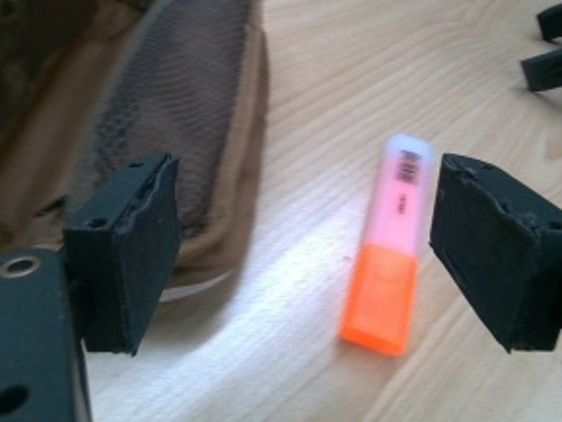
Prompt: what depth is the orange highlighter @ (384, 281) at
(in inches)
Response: around 6.7 in

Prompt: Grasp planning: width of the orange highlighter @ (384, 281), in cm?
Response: around 2.3 cm

